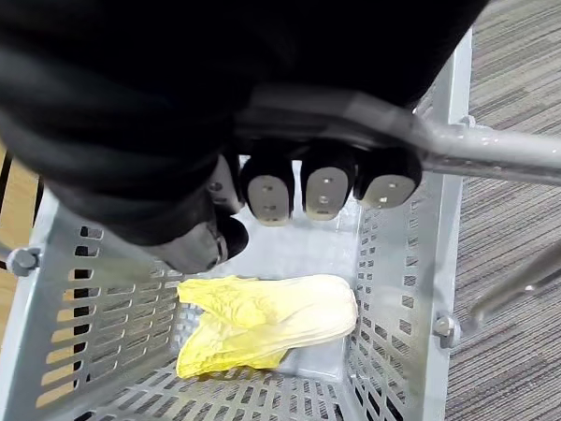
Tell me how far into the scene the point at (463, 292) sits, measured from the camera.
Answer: 576mm
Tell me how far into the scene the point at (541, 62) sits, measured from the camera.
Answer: 735mm
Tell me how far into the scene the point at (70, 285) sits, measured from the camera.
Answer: 197mm
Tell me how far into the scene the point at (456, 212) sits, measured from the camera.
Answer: 154mm
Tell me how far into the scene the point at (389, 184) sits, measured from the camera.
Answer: 88mm
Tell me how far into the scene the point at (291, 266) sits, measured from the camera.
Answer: 356mm
